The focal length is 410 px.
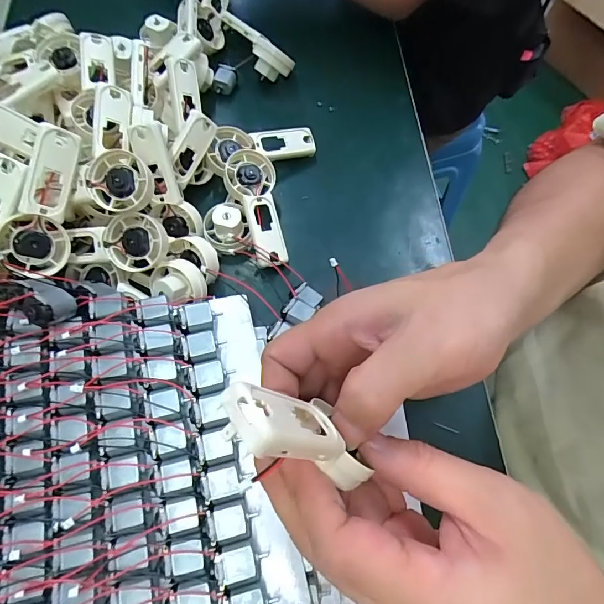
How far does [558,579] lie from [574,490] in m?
0.181

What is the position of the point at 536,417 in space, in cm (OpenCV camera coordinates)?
(18.0, 8.9, 31.5)

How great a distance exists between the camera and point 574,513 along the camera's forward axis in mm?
286

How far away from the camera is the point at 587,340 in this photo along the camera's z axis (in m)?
0.275

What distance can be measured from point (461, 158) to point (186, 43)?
0.591 meters

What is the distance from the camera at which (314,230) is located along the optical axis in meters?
0.345

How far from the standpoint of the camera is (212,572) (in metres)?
0.207

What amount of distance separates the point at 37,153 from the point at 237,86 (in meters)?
0.215

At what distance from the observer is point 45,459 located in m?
0.221

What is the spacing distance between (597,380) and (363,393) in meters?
0.209

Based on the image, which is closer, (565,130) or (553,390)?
(553,390)

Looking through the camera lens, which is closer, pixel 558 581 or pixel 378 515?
pixel 558 581

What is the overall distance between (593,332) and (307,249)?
0.685 ft

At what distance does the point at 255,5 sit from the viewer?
1.546 ft

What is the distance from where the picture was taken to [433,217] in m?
0.347

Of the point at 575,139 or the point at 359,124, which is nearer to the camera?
the point at 359,124

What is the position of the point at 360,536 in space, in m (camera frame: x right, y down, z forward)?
(0.020, 0.081, 0.142)

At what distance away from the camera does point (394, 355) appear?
15.4 cm

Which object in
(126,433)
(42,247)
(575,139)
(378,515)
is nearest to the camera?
(378,515)

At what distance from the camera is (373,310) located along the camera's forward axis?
0.580ft

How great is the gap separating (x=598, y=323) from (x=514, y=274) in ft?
0.407

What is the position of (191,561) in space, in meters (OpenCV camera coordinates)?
(-0.056, 0.131, 0.207)

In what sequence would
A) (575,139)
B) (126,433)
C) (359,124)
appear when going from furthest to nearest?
(575,139) > (359,124) > (126,433)
